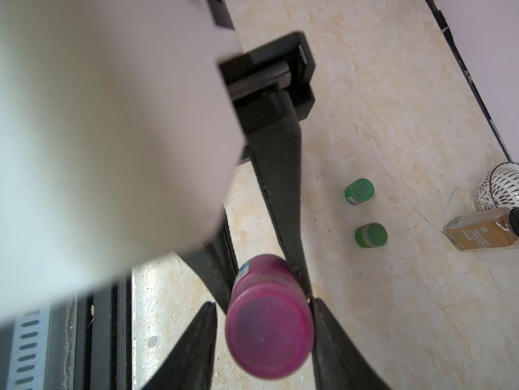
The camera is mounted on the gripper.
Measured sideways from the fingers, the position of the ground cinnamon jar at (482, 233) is three hundred twenty millimetres to the right.
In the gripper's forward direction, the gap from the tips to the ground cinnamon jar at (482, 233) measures one hundred ninety-six millimetres.
